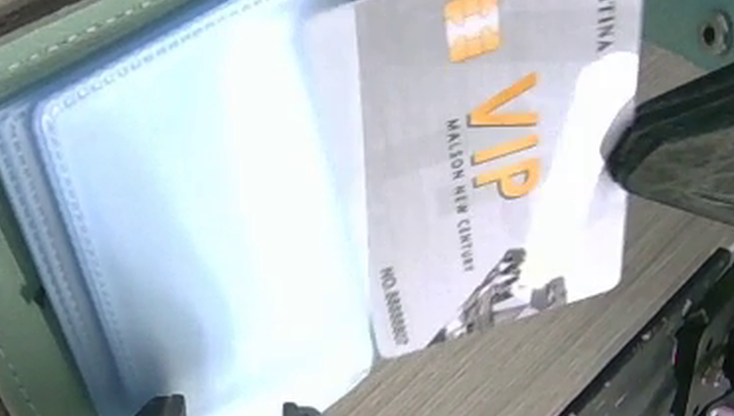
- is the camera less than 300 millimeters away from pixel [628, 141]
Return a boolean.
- true
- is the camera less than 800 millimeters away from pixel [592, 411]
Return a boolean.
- true
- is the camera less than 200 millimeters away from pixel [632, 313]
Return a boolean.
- false
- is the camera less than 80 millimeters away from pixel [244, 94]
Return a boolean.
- false
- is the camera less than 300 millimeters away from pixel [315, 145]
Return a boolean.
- true
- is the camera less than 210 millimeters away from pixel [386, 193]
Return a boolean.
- true
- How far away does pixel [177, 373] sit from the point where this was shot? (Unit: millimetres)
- 142 millimeters or so.
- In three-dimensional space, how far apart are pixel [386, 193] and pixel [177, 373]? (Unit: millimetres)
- 50 millimeters or so.
